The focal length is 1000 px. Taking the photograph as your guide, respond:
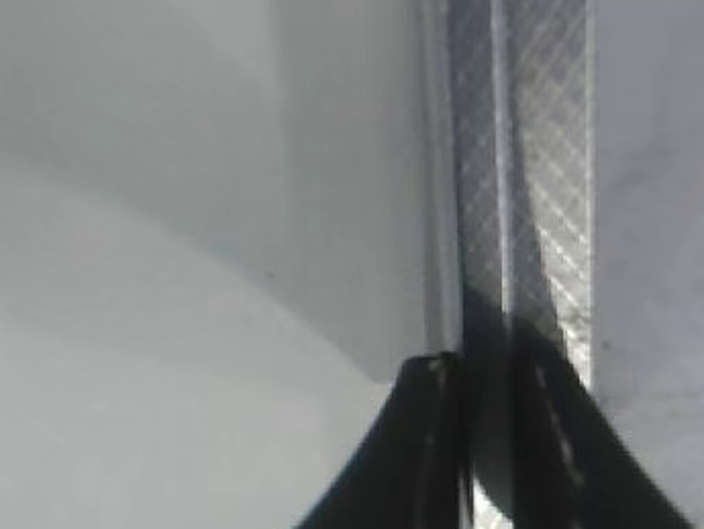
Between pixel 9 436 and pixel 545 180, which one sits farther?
pixel 9 436

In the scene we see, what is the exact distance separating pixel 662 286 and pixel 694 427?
0.075ft

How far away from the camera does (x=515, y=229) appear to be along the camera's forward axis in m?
0.112

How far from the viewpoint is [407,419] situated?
0.101 m

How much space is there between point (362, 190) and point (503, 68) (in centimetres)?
2.4

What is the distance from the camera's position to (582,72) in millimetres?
105

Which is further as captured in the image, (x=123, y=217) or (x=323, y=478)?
(x=323, y=478)

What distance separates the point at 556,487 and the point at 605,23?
0.158 feet

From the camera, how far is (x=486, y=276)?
0.376 feet

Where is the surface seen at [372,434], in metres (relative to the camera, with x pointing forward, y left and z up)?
(0.099, -0.002, -0.016)

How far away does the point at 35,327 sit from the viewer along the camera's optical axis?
0.124 m

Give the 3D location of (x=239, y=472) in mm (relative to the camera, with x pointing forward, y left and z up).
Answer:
(137, 14, -27)

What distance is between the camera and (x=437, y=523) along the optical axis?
3.50 inches

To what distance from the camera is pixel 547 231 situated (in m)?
0.113

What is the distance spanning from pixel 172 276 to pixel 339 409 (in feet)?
0.094

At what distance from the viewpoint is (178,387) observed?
0.130 meters

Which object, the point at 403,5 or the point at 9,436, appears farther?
the point at 9,436

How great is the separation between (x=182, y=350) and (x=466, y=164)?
0.043 m

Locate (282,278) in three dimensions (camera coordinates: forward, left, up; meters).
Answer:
(0.125, 0.008, -0.002)

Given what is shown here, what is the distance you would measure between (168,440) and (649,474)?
6.3 cm

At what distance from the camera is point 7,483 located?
134mm
